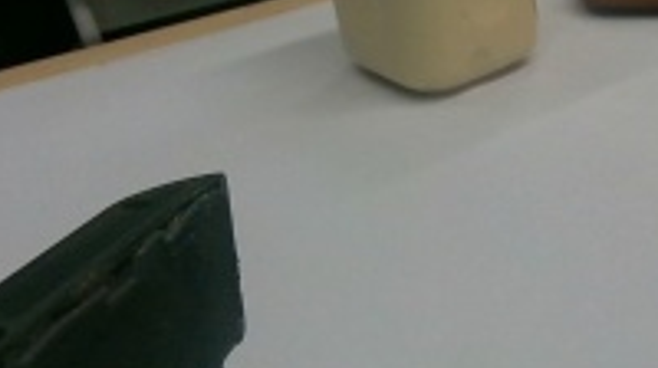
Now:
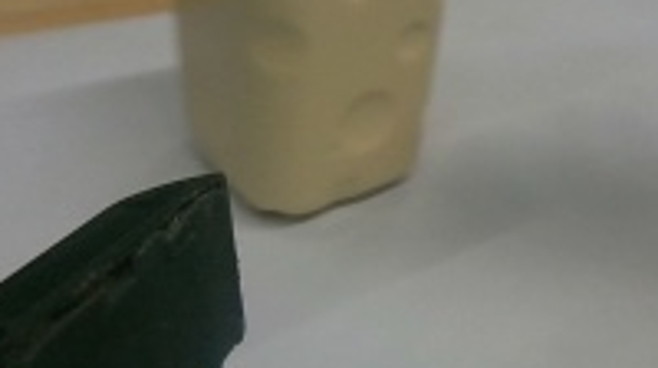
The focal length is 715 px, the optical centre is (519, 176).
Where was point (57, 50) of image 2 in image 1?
[233, 36]
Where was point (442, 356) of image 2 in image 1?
[588, 156]
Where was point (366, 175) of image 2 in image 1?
[495, 51]
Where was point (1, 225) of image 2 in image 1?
[219, 128]
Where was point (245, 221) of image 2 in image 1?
[403, 103]
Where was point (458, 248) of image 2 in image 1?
[586, 95]
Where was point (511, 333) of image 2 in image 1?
[645, 137]
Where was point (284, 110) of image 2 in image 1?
out of view
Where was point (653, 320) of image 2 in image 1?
out of view
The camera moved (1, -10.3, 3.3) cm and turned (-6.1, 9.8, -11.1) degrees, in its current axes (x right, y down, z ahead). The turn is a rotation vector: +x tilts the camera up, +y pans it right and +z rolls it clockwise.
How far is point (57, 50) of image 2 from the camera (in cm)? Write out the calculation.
Same point in image 1: (233, 36)
Lens distortion: small
Corrected for the turn = (233, 36) rotated by (6.1, -9.8, 11.1) degrees = (113, -133)
Shift in y = -133 − 50 = -183 px
Pixels from centre = -133 − 176 = -309 px
Depth = (focal length × move down − pixels from centre × move ahead) ÷ shift = (715 × (-10.3) − (-309) × 3.3) ÷ (-183) = (-7364.5 − (-1019.7)) ÷ (-183) = -6344.8 ÷ (-183) = 34.7 cm
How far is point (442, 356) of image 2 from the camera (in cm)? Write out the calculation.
Same point in image 1: (588, 156)
Lens distortion: small
Corrected for the turn = (588, 156) rotated by (6.1, -9.8, 11.1) degrees = (476, 82)
Shift in y = 82 − 356 = -274 px
Pixels from centre = 82 − 176 = -94 px
Depth = (focal length × move down − pixels from centre × move ahead) ÷ shift = (715 × (-10.3) − (-94) × 3.3) ÷ (-274) = (-7364.5 − (-310.2)) ÷ (-274) = -7054.3 ÷ (-274) = 25.7 cm
